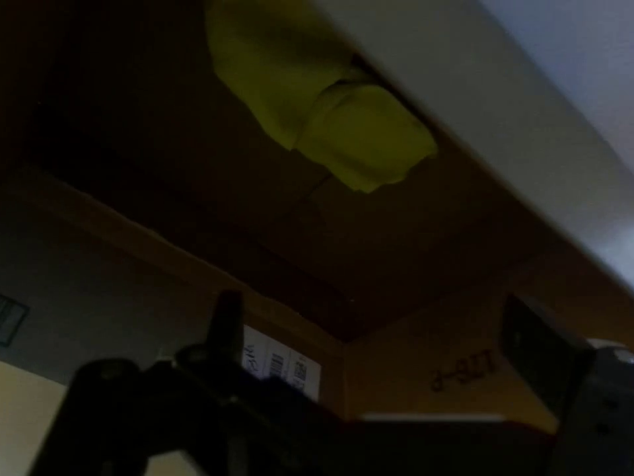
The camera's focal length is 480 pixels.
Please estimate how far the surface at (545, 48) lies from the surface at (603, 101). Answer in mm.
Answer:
That's roughly 84 millimetres.
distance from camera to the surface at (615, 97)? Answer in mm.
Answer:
462 millimetres, roughly.
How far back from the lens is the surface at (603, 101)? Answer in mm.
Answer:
Somewhere near 466 millimetres.
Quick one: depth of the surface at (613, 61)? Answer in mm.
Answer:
About 439 millimetres from the camera.
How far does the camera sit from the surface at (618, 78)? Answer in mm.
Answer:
It's roughly 450 millimetres from the lens.
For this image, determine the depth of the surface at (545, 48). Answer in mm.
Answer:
It's 433 millimetres away.
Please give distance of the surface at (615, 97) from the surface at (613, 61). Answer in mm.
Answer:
Straight line: 37 millimetres.
